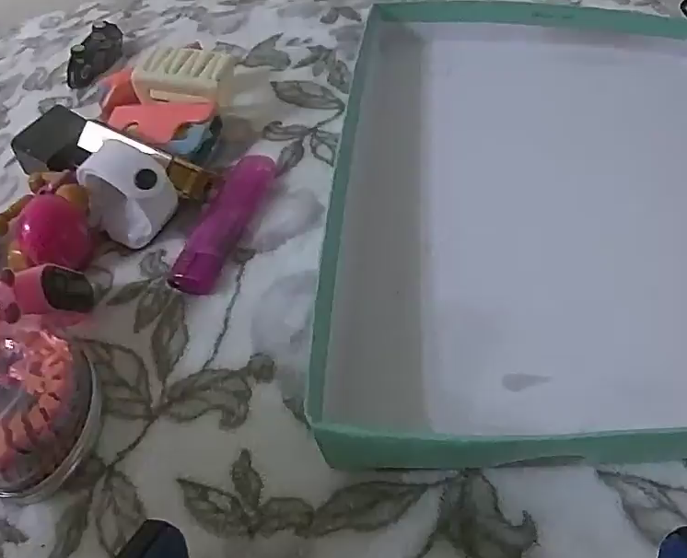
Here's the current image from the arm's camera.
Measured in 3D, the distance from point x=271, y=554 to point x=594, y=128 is 24.6 centimeters.
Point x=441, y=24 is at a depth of 33.3 centimeters.
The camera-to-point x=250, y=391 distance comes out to 19.2 centimeters.
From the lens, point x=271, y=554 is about 15.2 centimeters away.
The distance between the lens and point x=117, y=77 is 30.6 centimeters.
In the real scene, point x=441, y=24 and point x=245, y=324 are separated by 23.7 centimeters, point to point.
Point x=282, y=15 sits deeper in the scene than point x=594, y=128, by 14.6 centimeters.
